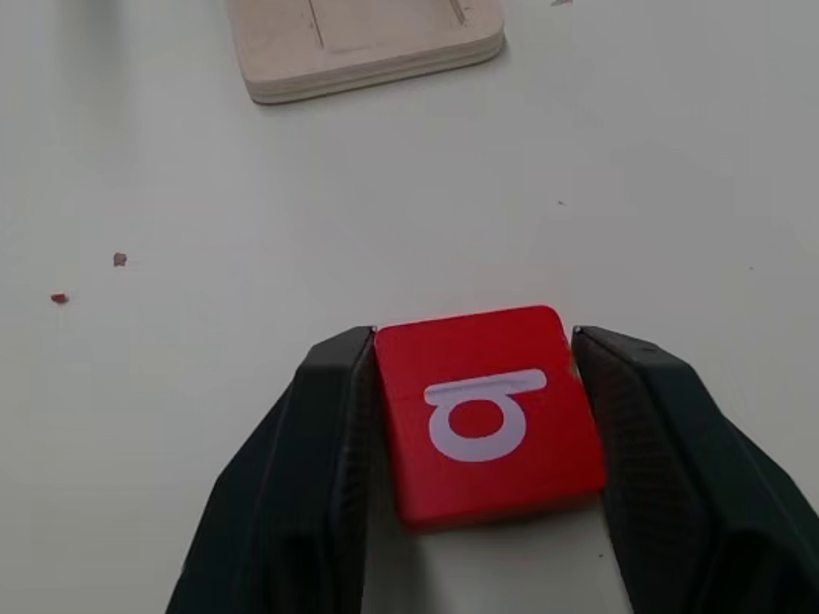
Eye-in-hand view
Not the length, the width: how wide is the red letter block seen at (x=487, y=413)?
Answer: 1.2 inches
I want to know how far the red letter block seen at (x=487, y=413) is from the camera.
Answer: 3.5 inches
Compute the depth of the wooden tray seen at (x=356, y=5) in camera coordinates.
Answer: 5.7 inches
